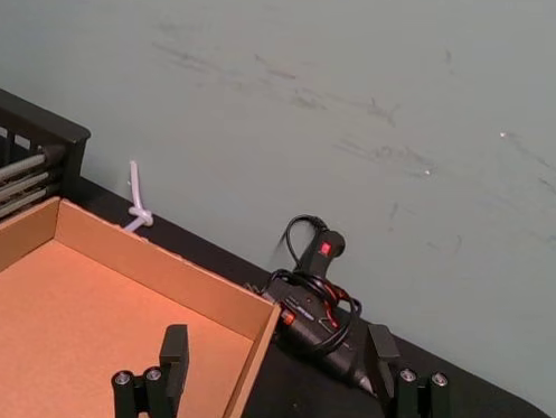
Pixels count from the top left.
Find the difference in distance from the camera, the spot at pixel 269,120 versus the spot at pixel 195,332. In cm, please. 6.5
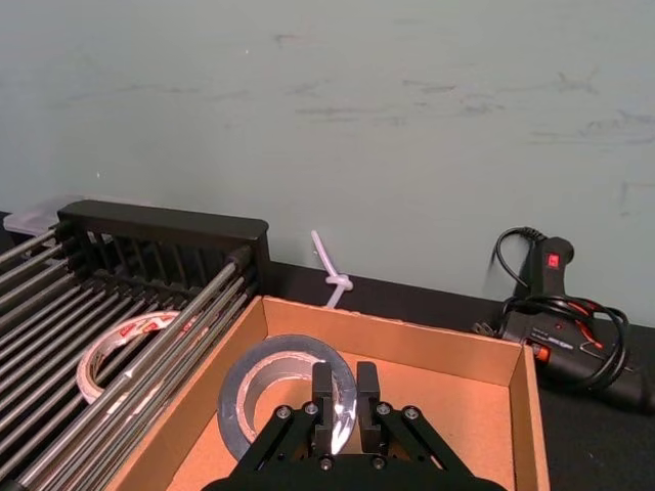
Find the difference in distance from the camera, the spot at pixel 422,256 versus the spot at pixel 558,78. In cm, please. 10.5
